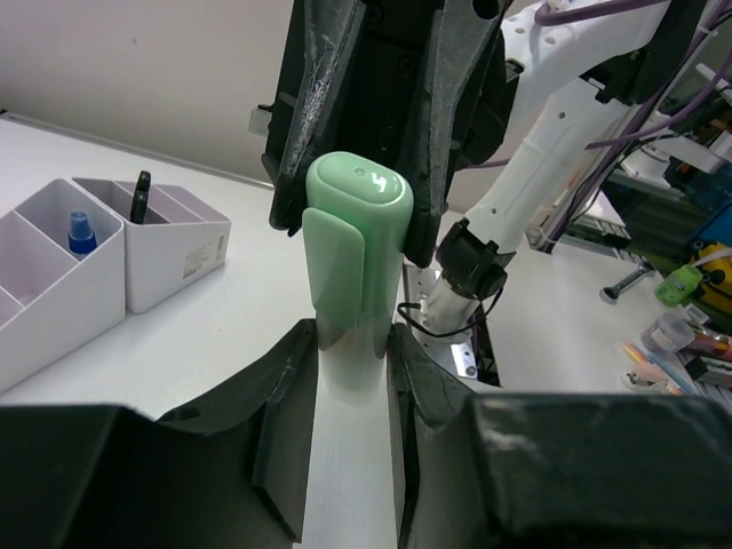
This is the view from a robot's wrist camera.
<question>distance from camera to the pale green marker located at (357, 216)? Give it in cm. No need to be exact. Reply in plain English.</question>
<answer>Along the camera's viewing axis, the pale green marker located at (357, 216) is 9 cm out.</answer>
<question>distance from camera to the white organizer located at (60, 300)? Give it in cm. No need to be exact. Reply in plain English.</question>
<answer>Along the camera's viewing axis, the white organizer located at (60, 300) is 39 cm out.</answer>
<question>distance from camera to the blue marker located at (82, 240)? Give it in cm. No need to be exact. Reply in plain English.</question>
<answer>Along the camera's viewing axis, the blue marker located at (82, 240) is 41 cm out.</answer>
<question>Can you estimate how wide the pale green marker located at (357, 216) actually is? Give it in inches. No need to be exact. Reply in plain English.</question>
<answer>Edge to edge, the pale green marker located at (357, 216) spans 1 in.</answer>
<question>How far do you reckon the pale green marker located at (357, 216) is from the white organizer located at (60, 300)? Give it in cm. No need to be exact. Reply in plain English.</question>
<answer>The distance of the pale green marker located at (357, 216) from the white organizer located at (60, 300) is about 41 cm.</answer>
